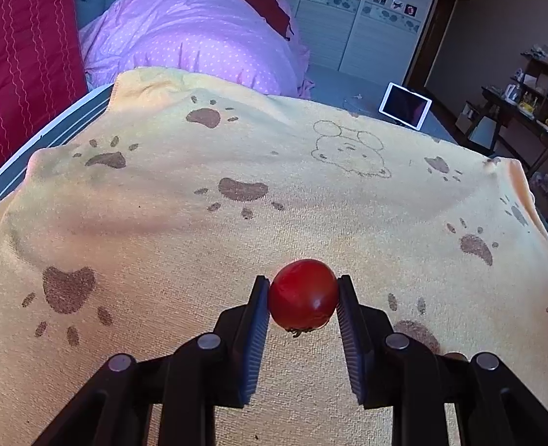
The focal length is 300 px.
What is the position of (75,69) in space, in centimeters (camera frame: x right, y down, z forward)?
(-65.8, -47.6, 72.1)

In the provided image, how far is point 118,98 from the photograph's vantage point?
1.089 ft

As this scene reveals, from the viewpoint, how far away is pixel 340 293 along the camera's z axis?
111mm

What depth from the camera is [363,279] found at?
0.215 metres

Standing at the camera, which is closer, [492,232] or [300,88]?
[492,232]

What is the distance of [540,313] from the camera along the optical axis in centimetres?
21.3

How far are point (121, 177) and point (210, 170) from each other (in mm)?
84

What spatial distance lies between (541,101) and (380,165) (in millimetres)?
2841

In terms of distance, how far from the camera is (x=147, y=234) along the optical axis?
204mm

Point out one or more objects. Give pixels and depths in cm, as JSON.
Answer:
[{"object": "red tomato", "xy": [304, 294], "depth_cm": 11.2}, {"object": "tablet", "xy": [405, 105], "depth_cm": 128.2}, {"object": "pink quilt", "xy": [199, 32], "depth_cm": 79.7}, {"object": "yellow paw-print towel", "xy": [208, 237], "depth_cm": 21.1}]

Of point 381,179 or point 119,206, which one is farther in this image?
point 381,179

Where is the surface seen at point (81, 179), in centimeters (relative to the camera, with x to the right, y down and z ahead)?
(-17.1, -3.5, 22.4)

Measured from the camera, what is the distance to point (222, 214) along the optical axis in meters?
0.227

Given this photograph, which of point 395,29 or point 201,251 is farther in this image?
point 395,29

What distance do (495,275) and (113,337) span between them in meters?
0.329

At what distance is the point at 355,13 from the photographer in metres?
2.799

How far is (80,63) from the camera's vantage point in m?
0.739

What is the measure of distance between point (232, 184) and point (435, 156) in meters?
0.312
